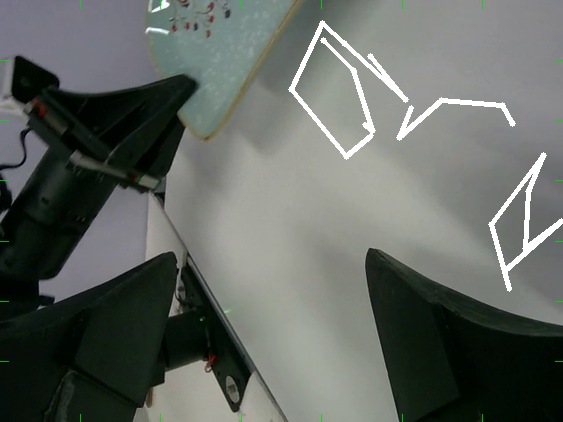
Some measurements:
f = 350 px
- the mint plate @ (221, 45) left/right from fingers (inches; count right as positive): -1.4
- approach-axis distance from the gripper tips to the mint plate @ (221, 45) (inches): 6.0
